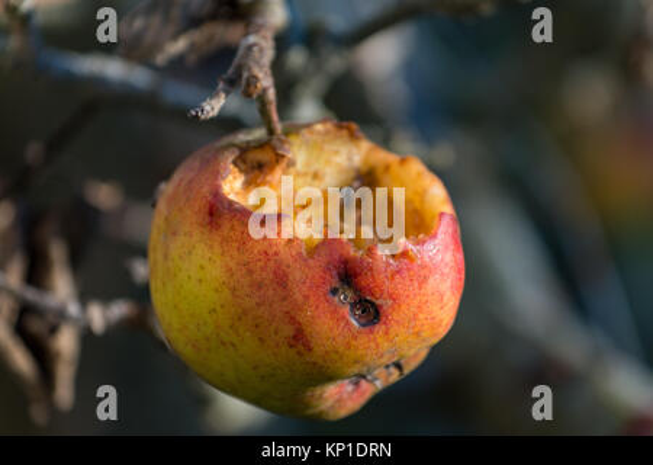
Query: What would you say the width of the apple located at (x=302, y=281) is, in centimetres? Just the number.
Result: 7.2
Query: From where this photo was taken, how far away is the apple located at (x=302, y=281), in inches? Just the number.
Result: 9.6
